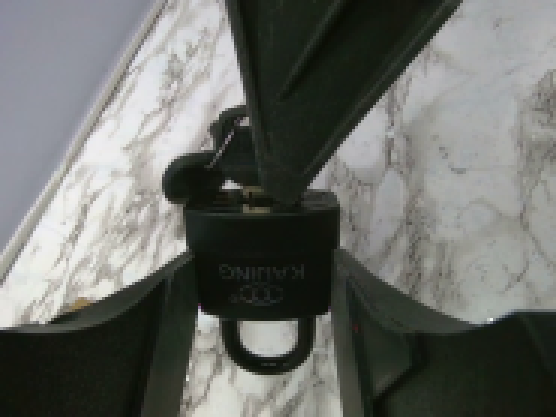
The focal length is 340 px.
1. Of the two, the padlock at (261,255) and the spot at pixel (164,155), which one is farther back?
the spot at pixel (164,155)
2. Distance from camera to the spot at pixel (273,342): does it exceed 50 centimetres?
nope
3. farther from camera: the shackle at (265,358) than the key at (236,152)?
yep
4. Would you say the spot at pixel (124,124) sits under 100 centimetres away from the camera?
yep
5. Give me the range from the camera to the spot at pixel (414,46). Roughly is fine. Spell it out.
eight centimetres
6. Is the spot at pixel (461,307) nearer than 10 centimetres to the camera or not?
nope
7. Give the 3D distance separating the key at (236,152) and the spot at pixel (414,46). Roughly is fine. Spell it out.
seven centimetres
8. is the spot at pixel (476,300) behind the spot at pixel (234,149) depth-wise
yep
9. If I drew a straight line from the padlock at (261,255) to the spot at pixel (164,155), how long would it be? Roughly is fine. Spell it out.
thirty-two centimetres
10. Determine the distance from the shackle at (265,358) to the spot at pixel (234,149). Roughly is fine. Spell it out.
ten centimetres
